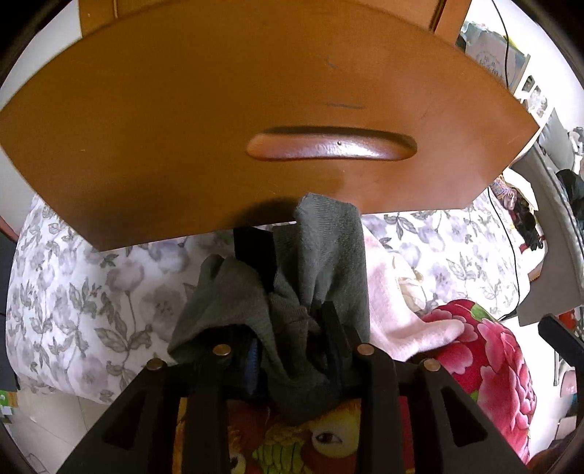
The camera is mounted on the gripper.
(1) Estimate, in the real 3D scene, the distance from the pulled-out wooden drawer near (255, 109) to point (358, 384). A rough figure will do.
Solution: Somewhere around 111 millimeters.
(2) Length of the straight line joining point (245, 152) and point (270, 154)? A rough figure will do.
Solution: Somewhere around 13 millimeters.
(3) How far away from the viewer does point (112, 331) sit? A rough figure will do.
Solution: Close to 212 millimeters.
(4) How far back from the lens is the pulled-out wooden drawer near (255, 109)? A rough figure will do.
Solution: 80 millimeters, roughly.
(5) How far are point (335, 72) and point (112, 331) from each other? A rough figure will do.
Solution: It's about 344 millimeters.
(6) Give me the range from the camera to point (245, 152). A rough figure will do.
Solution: Depth: 100 millimeters.
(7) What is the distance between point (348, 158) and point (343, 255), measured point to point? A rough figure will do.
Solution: Roughly 56 millimeters.
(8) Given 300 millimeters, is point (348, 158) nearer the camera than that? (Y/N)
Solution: Y.
